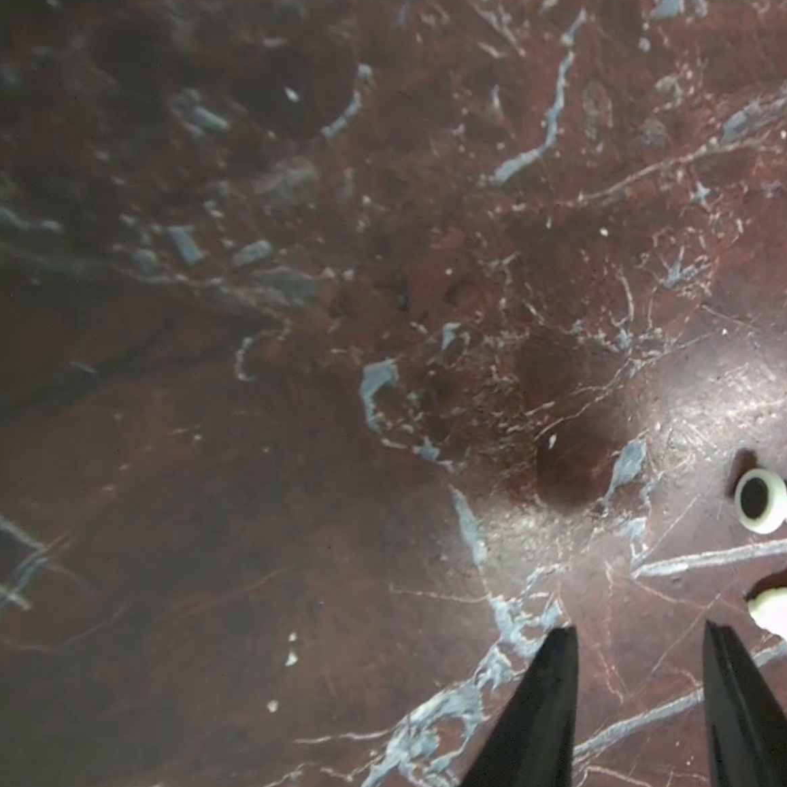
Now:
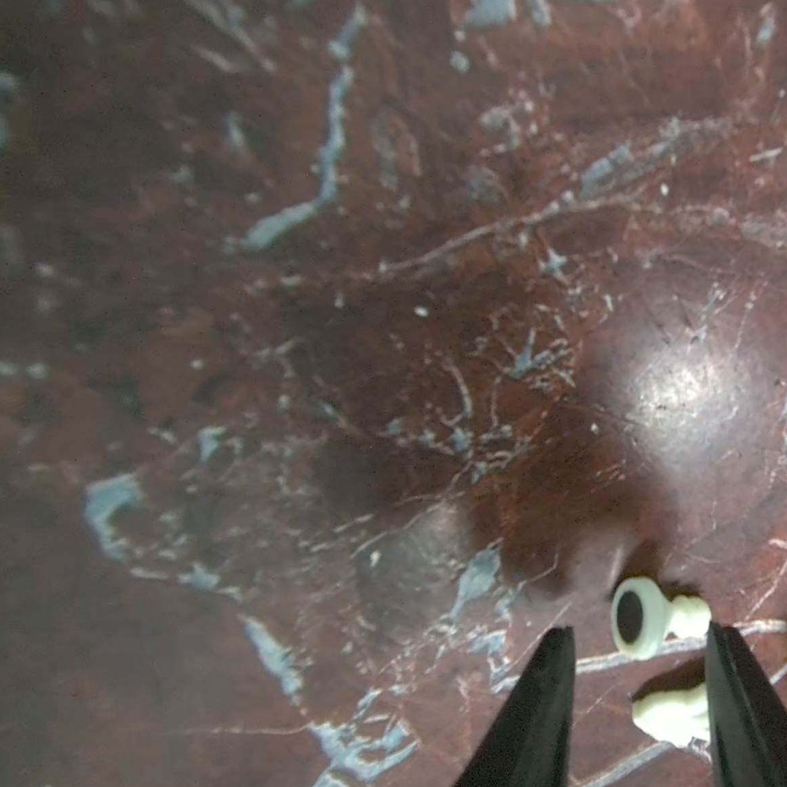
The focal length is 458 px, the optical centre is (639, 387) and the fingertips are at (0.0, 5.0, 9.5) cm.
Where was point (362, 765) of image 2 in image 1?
[523, 641]
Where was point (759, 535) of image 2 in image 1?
out of view
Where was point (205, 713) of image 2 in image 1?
[414, 575]
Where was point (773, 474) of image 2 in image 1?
out of view
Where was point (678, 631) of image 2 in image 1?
out of view
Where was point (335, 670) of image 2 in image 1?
[512, 544]
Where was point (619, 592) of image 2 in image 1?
[741, 484]
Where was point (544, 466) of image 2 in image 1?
[684, 365]
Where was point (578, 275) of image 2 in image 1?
[718, 203]
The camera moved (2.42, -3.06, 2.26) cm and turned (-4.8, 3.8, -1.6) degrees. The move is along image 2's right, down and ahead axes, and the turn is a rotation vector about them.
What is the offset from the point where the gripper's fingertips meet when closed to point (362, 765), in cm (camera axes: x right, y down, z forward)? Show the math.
In image 1: (523, 641)
Lens distortion: small
Corrected for the turn = (523, 641) rotated by (4.8, -3.8, 1.6) degrees = (489, 594)
Disparity in y = 594 - 765 = -171 px
Pixels from centre = 594 - 387 = 207 px
Depth = (focal length * move down - pixels from centre * move ahead) / disparity = (458 * (-3.06) - 207 * 2.26) / (-171) = (-1401.48 - 467.82) / (-171) = -1869.3 / (-171) = 10.9 cm
Right of the camera ~ -6.6 cm
Down from the camera ~ 8.5 cm
Offset = (right, down, depth) - fingertips = (-6.6, 8.5, 10.9) - (0.0, 5.0, 9.5) = (-6.6, 3.5, 1.4) cm
Between the fingers? no
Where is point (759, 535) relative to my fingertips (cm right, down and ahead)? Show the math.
In image 1: out of view, so can't triangulate
Estimated depth ~ 11.6 cm
Right of the camera ~ 3.0 cm
Down from the camera ~ 3.5 cm
Offset = (right, down, depth) - fingertips = (3.0, 3.5, 11.6) - (0.0, 5.0, 9.5) = (3.0, -1.5, 2.1) cm
Between the fingers? no
